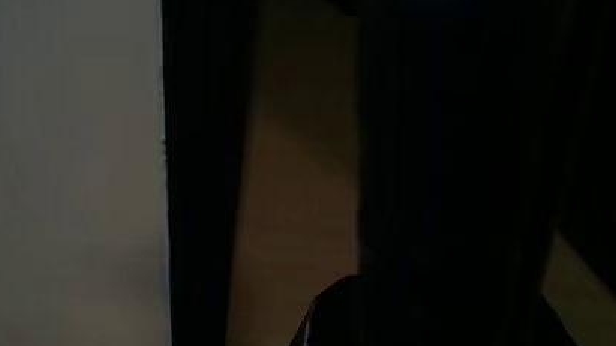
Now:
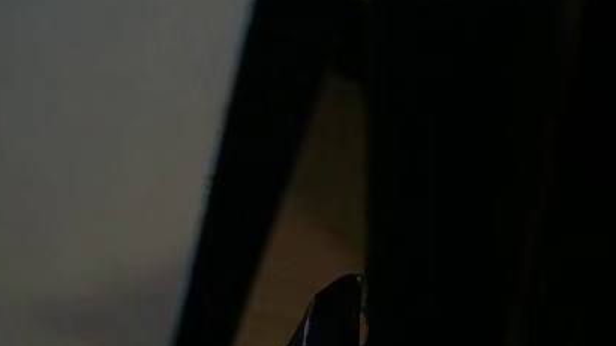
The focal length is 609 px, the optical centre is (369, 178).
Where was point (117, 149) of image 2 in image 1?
[15, 141]
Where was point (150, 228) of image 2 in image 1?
[73, 213]
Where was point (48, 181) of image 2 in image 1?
out of view
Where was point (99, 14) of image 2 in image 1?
out of view
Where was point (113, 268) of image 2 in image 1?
[47, 255]
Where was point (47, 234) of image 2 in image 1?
out of view
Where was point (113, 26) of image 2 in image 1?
out of view
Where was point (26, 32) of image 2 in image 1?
out of view
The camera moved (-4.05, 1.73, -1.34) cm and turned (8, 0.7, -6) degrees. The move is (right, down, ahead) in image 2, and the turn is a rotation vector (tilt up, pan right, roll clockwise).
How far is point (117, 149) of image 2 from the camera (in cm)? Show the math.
Match in image 1: (15, 141)
Lens distortion: small
Without the rotation = (15, 141) rotated by (-8, -0.7, 6) degrees = (7, 189)
Shift in x = 7 − 117 = -110 px
Pixels from centre = 7 − 369 = -362 px
Depth = (focal length × move right − pixels from centre × move ahead) ÷ shift = (609 × (-4.05) − (-362) × (-1.34)) ÷ (-110) = (-2466.45 − 485.08) ÷ (-110) = -2951.53 ÷ (-110) = 26.8 cm
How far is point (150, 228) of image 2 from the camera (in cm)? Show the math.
Match in image 1: (73, 213)
Lens distortion: small
Without the rotation = (73, 213) rotated by (-8, -0.7, 6) degrees = (53, 267)
Shift in x = 53 − 150 = -97 px
Pixels from centre = 53 − 369 = -316 px
Depth = (focal length × move right − pixels from centre × move ahead) ÷ shift = (609 × (-4.05) − (-316) × (-1.34)) ÷ (-97) = (-2466.45 − 423.44) ÷ (-97) = -2889.89 ÷ (-97) = 29.8 cm
